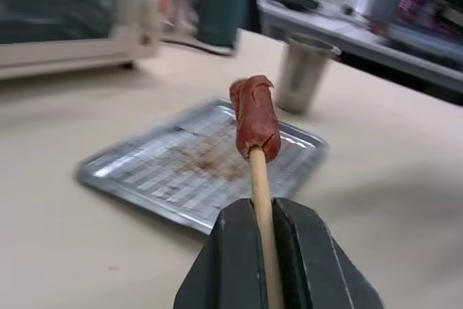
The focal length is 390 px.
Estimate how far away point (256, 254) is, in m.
0.071
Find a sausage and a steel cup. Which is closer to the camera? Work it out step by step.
Sausage: pixel (255, 117), depth ≈ 14.3 cm
Steel cup: pixel (304, 73), depth ≈ 47.8 cm
Compare the depths: 14.3 < 47.8
Closer to the camera: sausage
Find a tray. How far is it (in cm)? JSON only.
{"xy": [107, 168], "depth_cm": 29.0}
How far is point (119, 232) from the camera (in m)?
0.243
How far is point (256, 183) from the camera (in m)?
0.109
